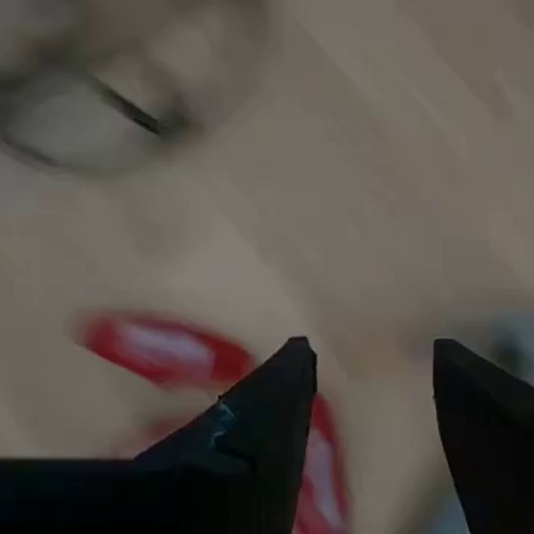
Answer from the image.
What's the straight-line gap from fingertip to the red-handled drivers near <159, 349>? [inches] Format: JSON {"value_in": 5.3}
